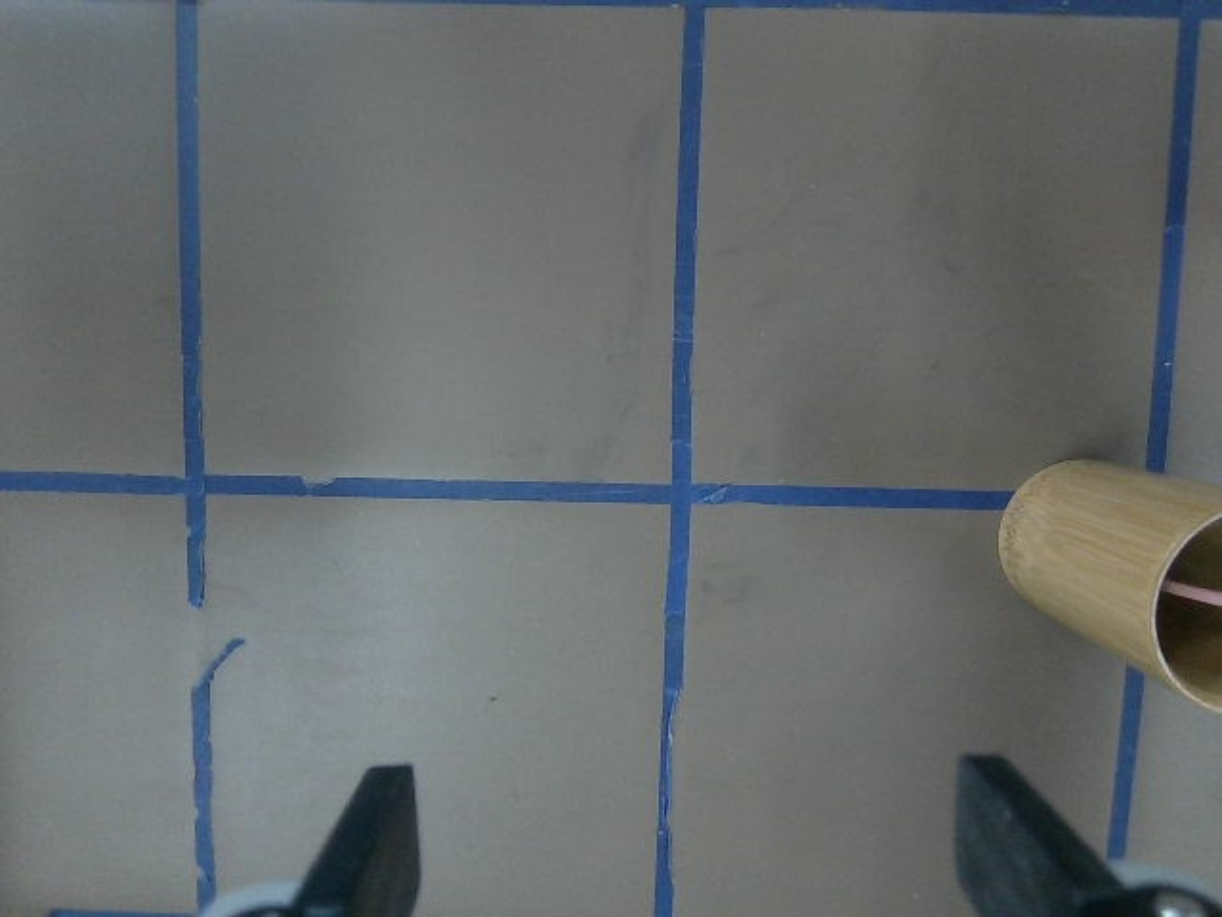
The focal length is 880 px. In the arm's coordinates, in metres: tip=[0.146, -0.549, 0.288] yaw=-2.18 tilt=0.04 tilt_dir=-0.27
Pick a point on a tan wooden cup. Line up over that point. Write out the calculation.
Tan wooden cup: pixel (1093, 539)
Going straight down, the gripper lands at: (649, 544)
Gap right in the image ≈ 0.181 m
Gap up in the image ≈ 0.012 m
Image right, in the arm's axes = (cos(yaw), sin(yaw)) = (cos(-2.18), sin(-2.18)) = (-0.572, -0.820)
Image up, in the arm's axes = (-sin(yaw), cos(yaw)) = (0.820, -0.572)
Move = gap right × image right + gap up × image up = 0.181 × (-0.572, -0.820) + 0.012 × (0.820, -0.572) = (-0.094, -0.155) m
New position = tip + move = (0.146, -0.549) + (-0.094, -0.155) = (0.052, -0.704) m
Length of the move = √((-0.094)² + (-0.155)²) = 0.181 m
Lined up before moving (within 0.02 m)? 0.181 ≥ 0.02, so no
